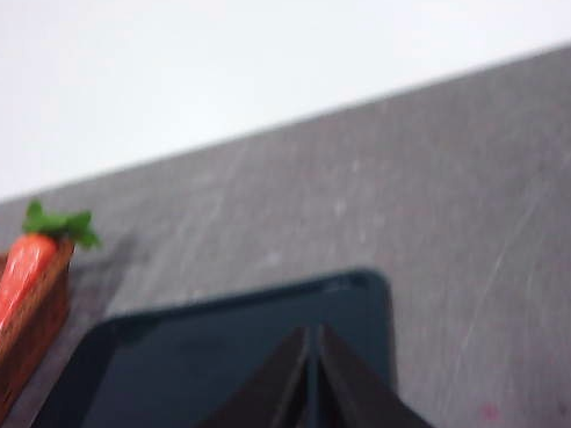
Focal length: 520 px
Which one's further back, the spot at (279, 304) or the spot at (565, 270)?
spot at (279, 304)

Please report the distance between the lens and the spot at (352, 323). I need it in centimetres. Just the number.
37.5

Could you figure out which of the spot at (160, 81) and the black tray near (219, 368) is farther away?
spot at (160, 81)

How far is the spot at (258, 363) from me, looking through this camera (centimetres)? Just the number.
37.3

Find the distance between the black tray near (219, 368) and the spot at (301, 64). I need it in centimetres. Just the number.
47.5

